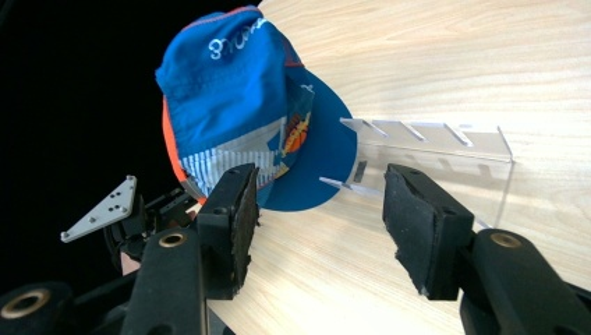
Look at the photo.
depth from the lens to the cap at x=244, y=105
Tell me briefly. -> About 190 millimetres.
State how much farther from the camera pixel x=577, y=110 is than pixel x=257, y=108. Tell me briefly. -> About 49 millimetres.
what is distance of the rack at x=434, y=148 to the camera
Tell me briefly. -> Close to 298 millimetres.
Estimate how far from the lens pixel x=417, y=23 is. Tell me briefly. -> It's about 362 millimetres away.
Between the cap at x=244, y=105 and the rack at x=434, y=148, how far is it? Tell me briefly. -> Around 202 millimetres.
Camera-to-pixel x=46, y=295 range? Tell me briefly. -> 56 millimetres from the camera.
